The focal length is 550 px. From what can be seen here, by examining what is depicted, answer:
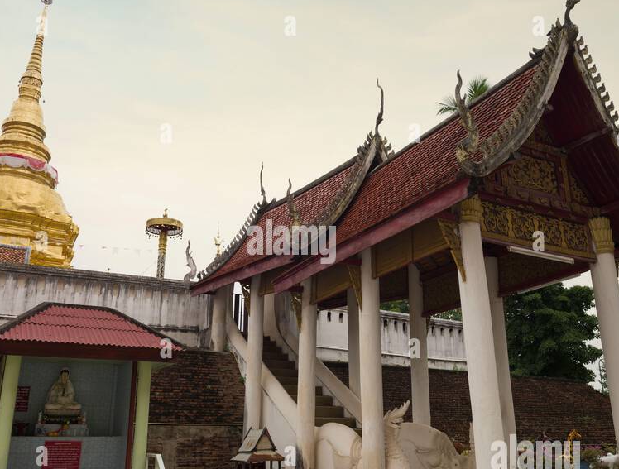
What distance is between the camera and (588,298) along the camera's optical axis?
85.5 feet

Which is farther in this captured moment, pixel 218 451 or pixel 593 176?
pixel 218 451

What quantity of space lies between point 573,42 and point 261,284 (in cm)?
811

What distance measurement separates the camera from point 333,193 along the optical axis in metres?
13.5

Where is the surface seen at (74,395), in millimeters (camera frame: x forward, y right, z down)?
(10395, -4602, 3155)

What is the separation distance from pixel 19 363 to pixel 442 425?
11770 mm

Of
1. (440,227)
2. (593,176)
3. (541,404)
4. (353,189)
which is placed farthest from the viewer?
(541,404)

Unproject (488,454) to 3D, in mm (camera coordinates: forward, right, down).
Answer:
(6709, 2224, 2737)

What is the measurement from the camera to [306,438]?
10467 millimetres

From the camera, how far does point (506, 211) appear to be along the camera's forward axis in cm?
863

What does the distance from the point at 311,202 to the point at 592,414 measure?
14013 mm

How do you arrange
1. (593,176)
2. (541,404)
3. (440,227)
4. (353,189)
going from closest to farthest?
(440,227) < (593,176) < (353,189) < (541,404)

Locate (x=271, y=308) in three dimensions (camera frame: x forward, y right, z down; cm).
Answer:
(1592, -110, 219)

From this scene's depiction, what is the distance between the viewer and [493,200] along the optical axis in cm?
847

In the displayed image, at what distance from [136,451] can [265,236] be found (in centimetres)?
700

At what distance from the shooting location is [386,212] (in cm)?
883

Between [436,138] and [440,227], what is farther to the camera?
[436,138]

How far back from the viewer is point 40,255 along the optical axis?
931 inches

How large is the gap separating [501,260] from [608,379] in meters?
3.29

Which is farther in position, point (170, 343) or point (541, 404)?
point (541, 404)

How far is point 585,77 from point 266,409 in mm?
8860

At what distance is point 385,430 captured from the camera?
9.42 meters

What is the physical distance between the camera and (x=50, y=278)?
15.1m
